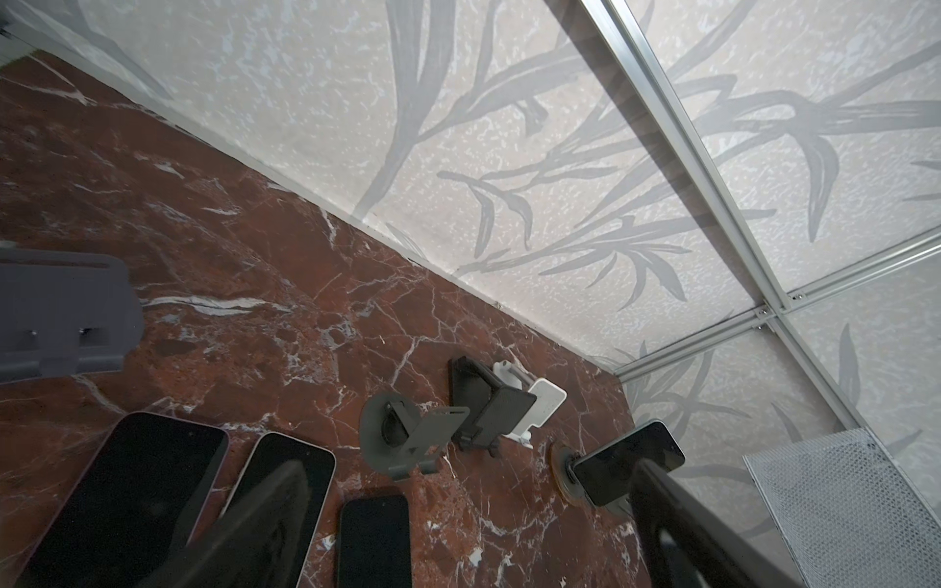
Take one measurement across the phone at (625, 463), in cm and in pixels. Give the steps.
True span ≈ 14.5 cm
Opposite edges: (582, 486), (673, 439)
Apparent span = sqrt((673 - 582)^2 + (486 - 439)^2) = 102 px
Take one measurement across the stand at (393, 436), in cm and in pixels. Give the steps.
True span ≈ 9.4 cm
Opposite edges: (360, 430), (445, 447)
Apparent span = sqrt((445 - 360)^2 + (447 - 430)^2) = 87 px
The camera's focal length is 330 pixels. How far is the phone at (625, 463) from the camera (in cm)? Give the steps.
Distance from the camera = focal length * true span / apparent span = 330 * 14.5 / 102 = 46.9 cm
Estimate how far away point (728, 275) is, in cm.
68.2
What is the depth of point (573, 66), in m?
0.39
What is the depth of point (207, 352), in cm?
29.3
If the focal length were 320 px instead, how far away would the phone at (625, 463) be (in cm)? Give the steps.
Distance from the camera = focal length * true span / apparent span = 320 * 14.5 / 102 = 45.5 cm
